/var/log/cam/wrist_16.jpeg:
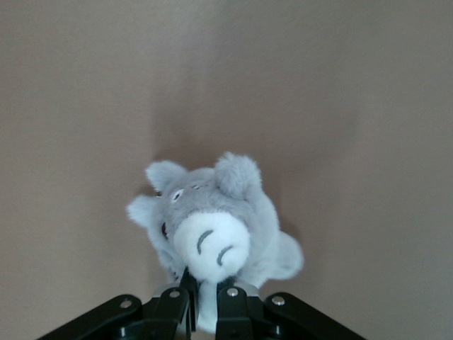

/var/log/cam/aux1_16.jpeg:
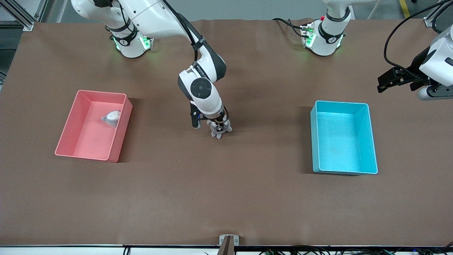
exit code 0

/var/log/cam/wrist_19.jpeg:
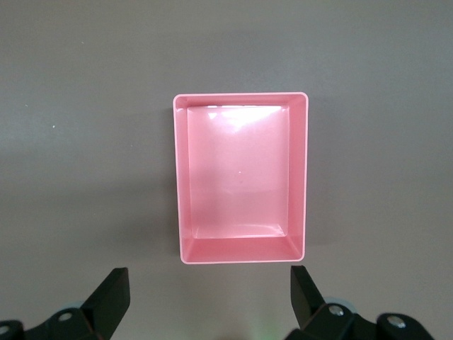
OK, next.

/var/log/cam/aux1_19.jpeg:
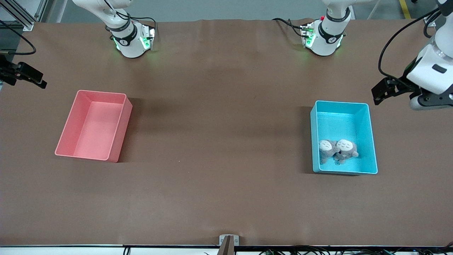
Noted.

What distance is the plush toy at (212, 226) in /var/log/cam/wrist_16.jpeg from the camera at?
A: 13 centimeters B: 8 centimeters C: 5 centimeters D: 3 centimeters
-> A
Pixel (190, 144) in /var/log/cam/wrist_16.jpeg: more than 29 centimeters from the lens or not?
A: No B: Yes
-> A
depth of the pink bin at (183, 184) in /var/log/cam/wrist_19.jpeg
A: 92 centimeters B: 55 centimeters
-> B
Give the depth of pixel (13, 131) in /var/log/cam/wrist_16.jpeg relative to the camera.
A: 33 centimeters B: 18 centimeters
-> B
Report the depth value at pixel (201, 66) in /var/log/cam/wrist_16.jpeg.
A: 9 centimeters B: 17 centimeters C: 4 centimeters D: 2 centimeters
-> B
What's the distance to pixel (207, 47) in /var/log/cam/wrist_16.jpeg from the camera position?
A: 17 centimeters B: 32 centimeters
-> A
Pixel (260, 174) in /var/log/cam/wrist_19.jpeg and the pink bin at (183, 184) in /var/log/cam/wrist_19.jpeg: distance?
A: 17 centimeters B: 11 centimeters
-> A
